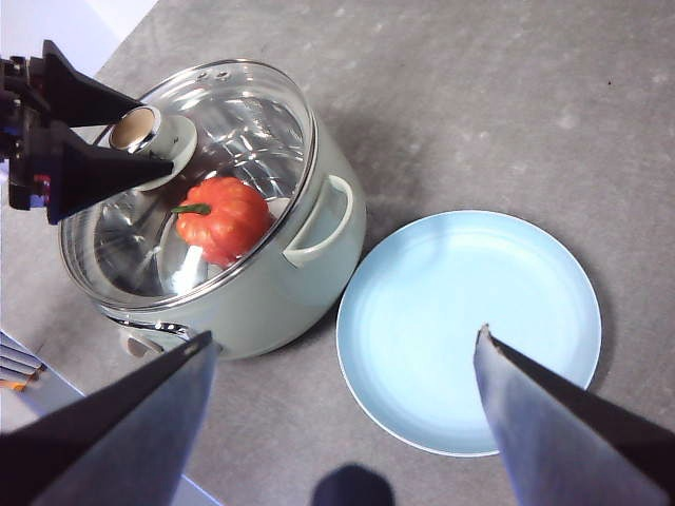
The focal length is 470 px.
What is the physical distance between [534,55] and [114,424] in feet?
1.745

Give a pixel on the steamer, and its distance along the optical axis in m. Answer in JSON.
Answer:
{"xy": [317, 265], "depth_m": 0.369}

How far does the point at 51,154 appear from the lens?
29.2cm

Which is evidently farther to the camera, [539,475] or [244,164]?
[244,164]

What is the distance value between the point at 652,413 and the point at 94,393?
0.347 metres

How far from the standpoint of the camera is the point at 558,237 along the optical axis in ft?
1.300

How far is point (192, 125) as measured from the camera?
0.360 m

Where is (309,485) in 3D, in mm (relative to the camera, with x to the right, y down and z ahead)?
(-29, 184, 374)

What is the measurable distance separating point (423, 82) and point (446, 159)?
118 millimetres

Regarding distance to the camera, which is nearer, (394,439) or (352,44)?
(394,439)

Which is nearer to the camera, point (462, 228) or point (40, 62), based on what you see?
point (40, 62)

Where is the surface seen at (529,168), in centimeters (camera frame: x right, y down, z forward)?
(16.8, -7.7, 43.7)

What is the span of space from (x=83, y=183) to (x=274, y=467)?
261 mm

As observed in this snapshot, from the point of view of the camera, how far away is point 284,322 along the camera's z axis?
0.388 m

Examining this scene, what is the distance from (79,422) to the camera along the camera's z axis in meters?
0.081

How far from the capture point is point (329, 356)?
1.380 feet

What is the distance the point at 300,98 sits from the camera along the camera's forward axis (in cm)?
38.1

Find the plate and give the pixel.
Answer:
(469, 328)

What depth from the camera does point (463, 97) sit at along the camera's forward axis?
50.6cm

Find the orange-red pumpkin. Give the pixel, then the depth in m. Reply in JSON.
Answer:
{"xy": [220, 219], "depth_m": 0.401}
